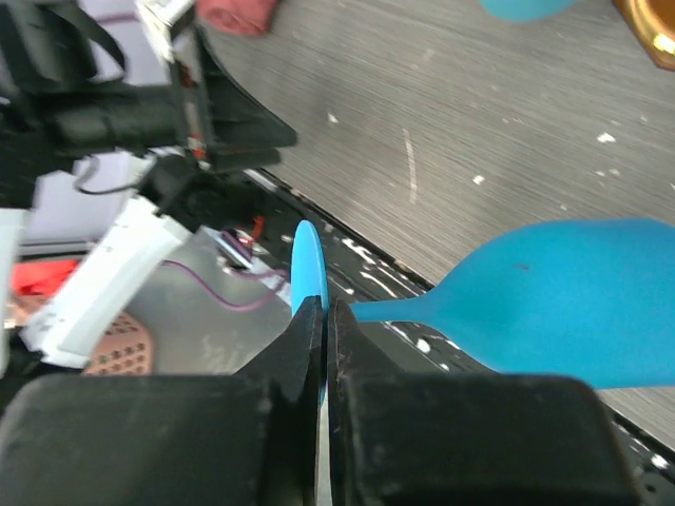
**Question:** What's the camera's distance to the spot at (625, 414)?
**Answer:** The spot at (625, 414) sits about 0.346 m away.

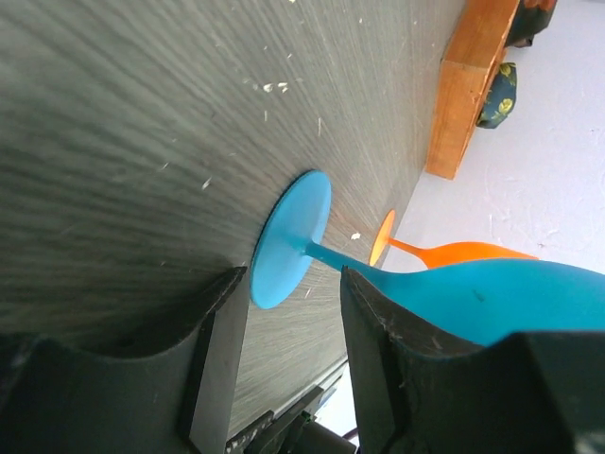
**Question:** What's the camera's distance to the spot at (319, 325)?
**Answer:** The spot at (319, 325) sits about 0.329 m away.

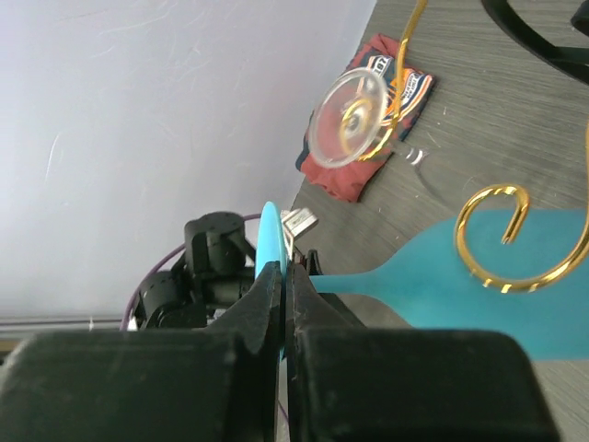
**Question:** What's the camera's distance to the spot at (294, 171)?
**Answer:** The spot at (294, 171) sits about 0.801 m away.

